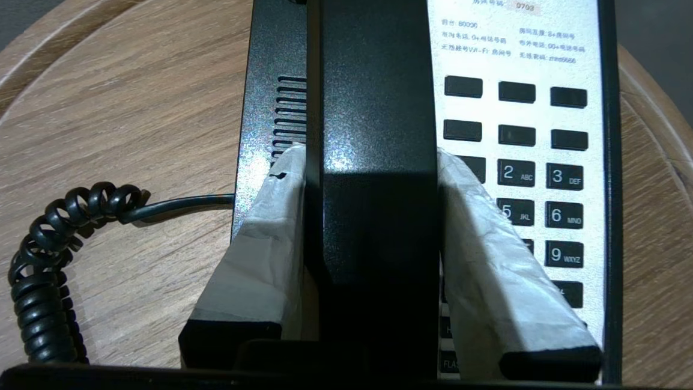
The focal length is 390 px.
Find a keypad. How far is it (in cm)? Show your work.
Pixel: (517, 138)
Endpoints: (498, 134), (535, 137)
Span in the image = √((535 − 498)² + (137 − 134)²) = 37 px
Actual span ≈ 1.6 cm
Distance = focal length × actual span / span in the image = 390 × 1.6 / 37 = 16.9 cm
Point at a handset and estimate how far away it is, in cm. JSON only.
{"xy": [373, 108], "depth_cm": 9.7}
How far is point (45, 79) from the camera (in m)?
0.195
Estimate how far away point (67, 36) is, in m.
0.196
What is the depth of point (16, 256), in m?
0.163
